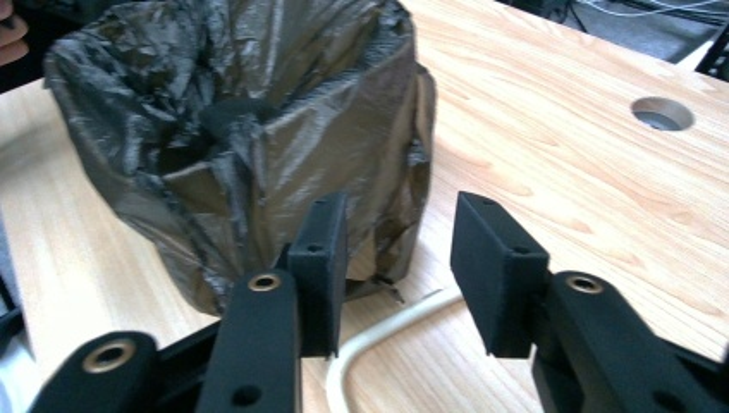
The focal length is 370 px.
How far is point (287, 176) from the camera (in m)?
0.162
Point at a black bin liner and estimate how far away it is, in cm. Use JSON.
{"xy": [284, 135], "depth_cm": 15.7}
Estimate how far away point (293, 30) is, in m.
0.232
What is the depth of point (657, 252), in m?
0.259
